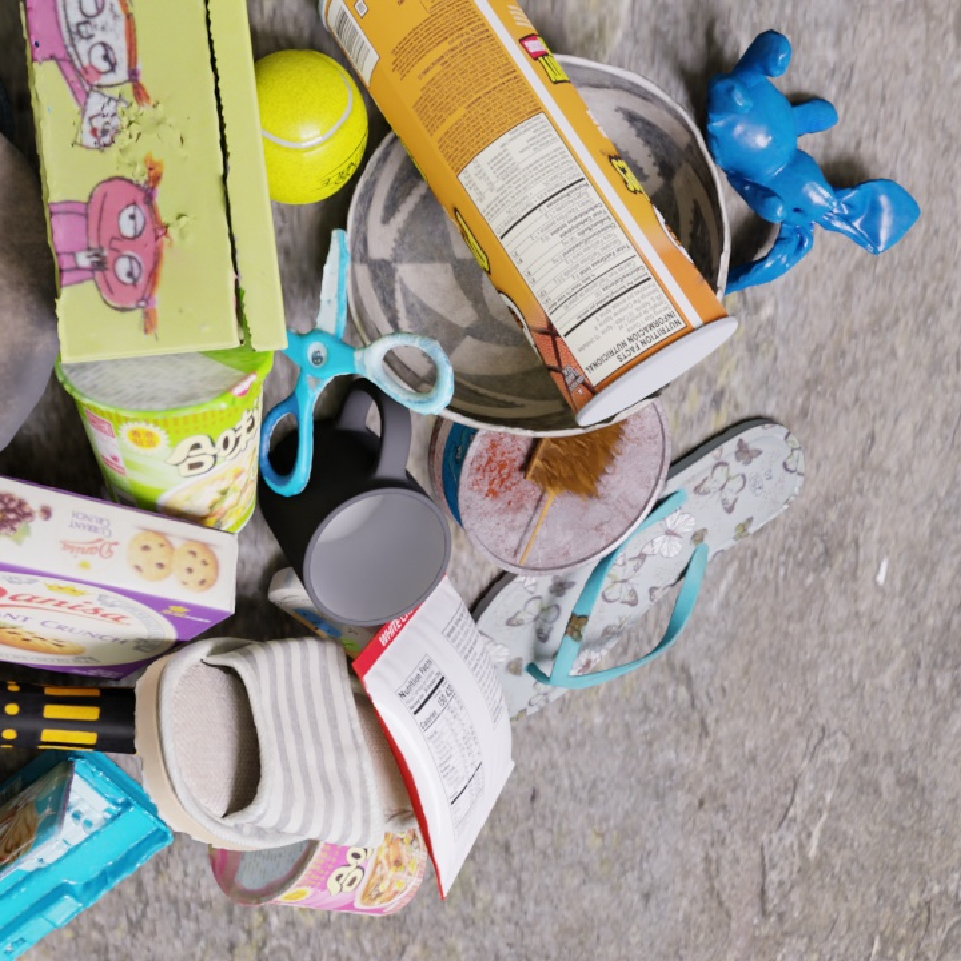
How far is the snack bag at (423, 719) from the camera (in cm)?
68.4
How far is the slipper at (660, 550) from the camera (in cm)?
74.8
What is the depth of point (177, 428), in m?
0.53
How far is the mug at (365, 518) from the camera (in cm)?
63.2
